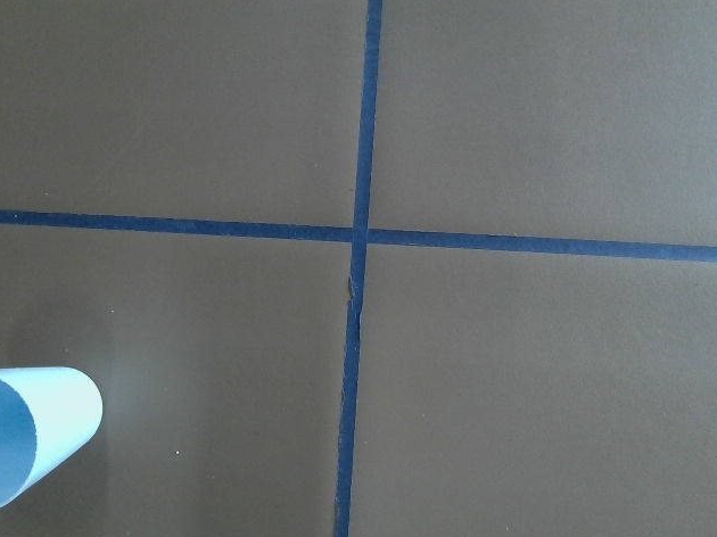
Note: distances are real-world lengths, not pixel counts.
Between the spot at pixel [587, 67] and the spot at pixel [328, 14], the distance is 0.181 metres.
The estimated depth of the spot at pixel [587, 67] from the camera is 0.353 metres.
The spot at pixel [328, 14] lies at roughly 0.365 metres from the camera.
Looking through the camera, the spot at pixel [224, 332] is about 0.363 metres away.
